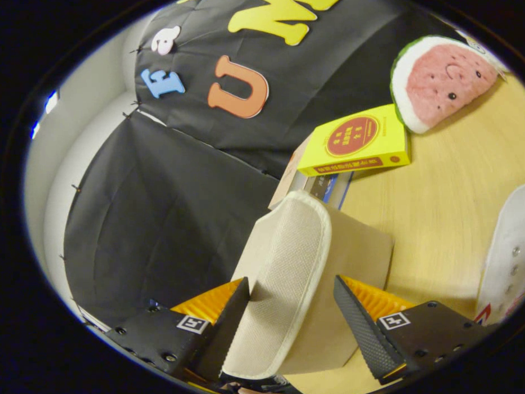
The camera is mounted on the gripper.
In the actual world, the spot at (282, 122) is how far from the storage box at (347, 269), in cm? 72.0 cm.
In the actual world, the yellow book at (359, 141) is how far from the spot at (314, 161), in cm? 11.8 cm.
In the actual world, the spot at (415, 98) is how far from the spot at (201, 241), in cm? 113.1 cm.
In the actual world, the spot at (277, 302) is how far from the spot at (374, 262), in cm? 13.2 cm.
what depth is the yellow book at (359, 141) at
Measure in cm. 30.6 cm.
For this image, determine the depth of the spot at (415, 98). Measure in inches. 6.2 in.
